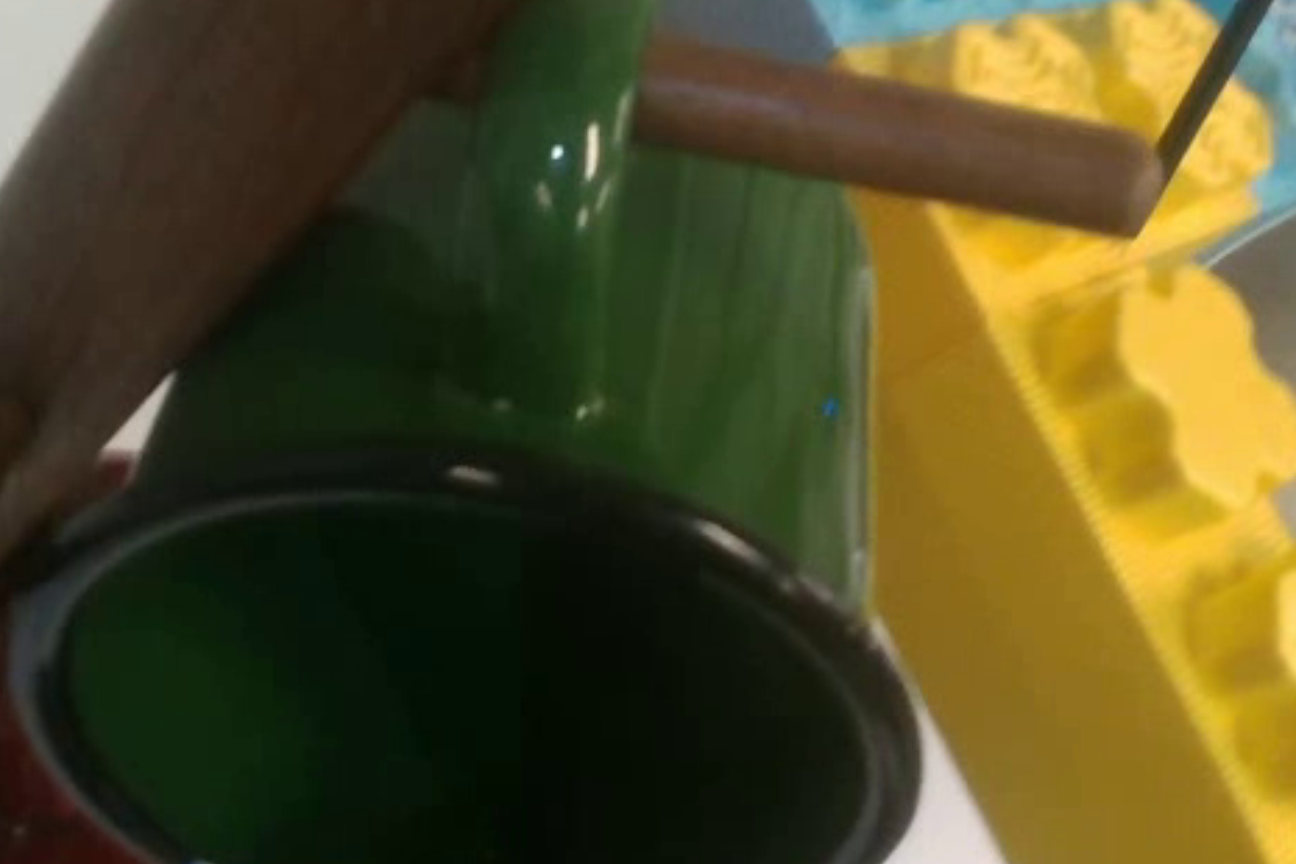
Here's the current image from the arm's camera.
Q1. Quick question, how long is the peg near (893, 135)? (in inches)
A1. 1.8 in

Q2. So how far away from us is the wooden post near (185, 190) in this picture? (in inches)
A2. 6.2 in

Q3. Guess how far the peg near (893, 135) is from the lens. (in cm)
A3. 14.5 cm

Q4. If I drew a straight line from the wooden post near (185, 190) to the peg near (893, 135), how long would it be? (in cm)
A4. 6.5 cm

